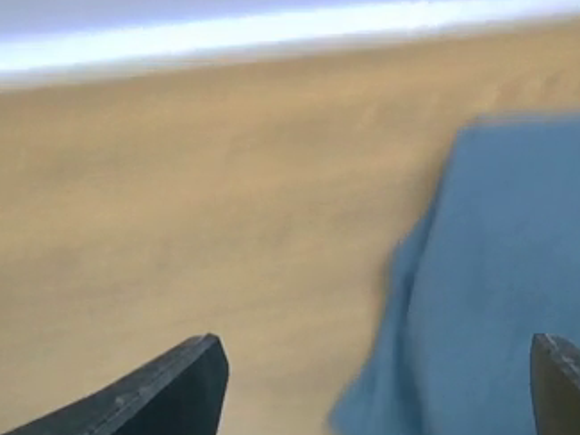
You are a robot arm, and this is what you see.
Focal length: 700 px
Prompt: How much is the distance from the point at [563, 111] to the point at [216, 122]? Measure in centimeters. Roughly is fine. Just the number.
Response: 24

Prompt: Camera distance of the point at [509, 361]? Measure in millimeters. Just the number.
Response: 405

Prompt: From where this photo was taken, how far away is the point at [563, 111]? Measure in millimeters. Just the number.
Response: 476

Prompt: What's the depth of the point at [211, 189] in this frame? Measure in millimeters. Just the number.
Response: 457

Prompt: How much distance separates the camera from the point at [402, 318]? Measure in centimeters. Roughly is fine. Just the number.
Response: 42

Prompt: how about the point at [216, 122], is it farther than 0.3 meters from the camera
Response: yes

